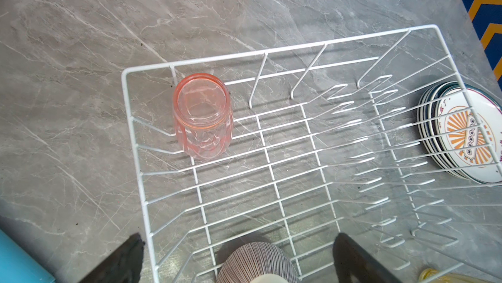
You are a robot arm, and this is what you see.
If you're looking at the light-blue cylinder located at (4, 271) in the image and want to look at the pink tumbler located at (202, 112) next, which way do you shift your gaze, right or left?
Right.

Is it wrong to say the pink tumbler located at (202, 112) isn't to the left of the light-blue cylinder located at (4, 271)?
No.

